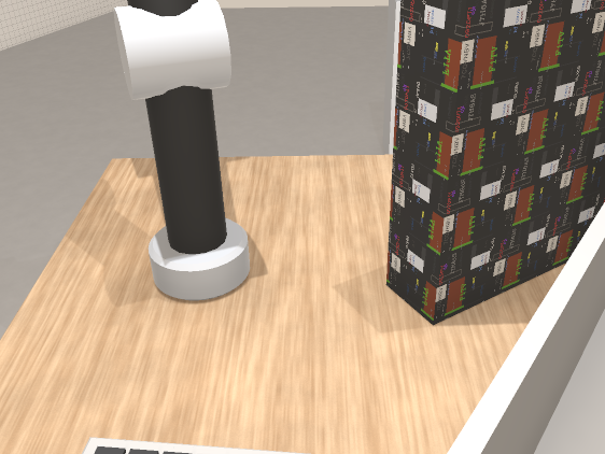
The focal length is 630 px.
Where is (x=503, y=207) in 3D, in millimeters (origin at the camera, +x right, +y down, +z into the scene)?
(141, -14, 439)

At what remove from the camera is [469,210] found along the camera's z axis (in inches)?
16.58

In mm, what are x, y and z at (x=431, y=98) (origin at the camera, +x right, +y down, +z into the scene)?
(80, -80, 386)

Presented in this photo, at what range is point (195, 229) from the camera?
0.475 meters

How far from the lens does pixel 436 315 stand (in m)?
0.457

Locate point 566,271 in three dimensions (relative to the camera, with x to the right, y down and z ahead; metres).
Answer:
(0.133, 0.022, 0.314)

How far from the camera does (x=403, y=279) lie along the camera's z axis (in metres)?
0.477

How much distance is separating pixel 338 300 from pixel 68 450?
0.211 metres

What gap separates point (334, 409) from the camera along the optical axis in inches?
15.72

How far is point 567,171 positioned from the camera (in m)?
0.460

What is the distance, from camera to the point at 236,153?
2.567 metres

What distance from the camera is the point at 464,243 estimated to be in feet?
1.427

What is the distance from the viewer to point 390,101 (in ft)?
7.586
